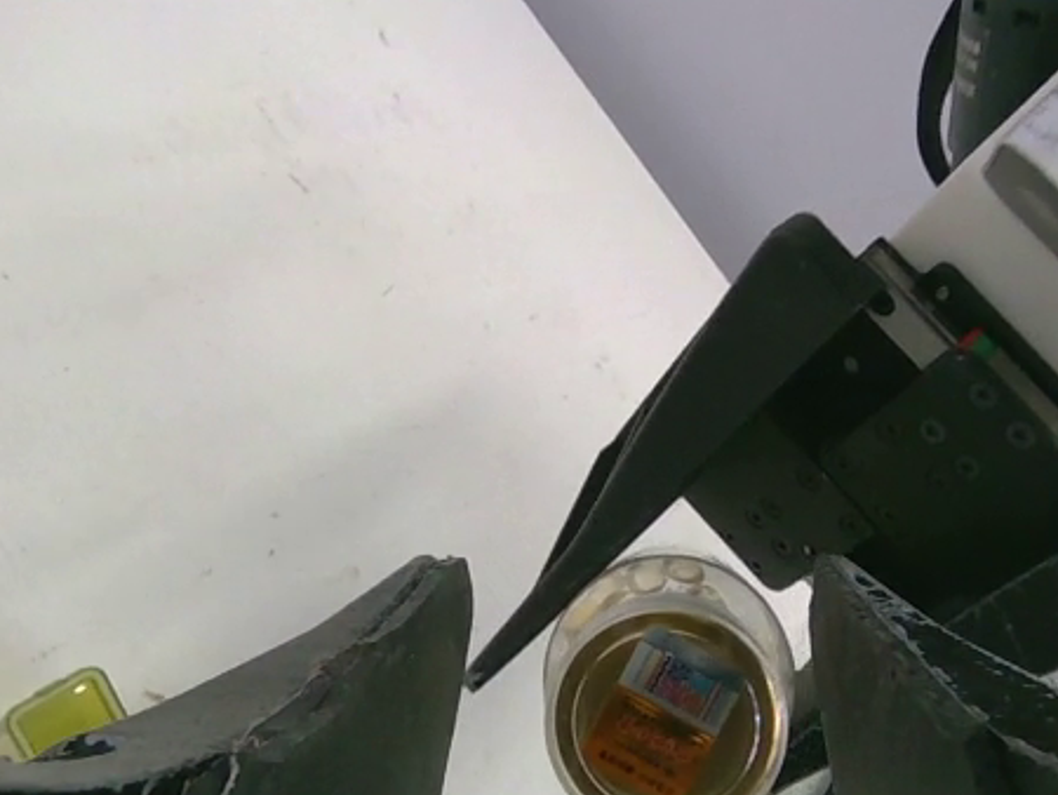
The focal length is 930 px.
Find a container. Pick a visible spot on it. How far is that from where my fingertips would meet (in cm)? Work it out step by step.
Where the fingertips would meet: pixel (636, 575), depth ≈ 14.9 cm
Container: pixel (668, 659), depth ≈ 14.9 cm
Ahead = object depth - fingertip depth = 14.9 - 14.9 = 0.0 cm
Right of the fingertips ≈ 0.5 cm
Down from the fingertips ≈ 1.4 cm
Total distance = √(ahead² + right² + down²) = √(0.0² + 0.5² + 1.4²) = 1.5 cm
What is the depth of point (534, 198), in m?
0.58
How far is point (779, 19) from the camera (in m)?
0.64
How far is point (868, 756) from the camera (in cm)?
11.0
